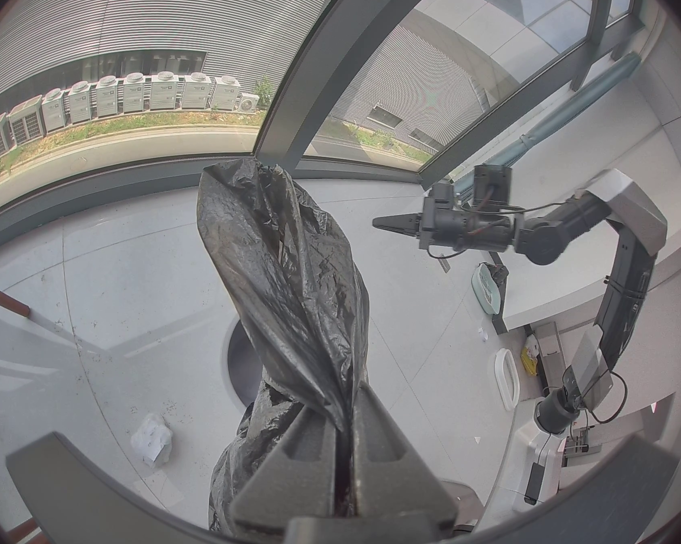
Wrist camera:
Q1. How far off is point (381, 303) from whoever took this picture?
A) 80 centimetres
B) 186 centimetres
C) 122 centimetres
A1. A

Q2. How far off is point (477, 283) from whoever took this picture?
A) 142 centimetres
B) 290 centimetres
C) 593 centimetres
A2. A

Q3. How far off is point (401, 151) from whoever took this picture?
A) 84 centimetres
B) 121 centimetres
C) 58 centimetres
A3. B

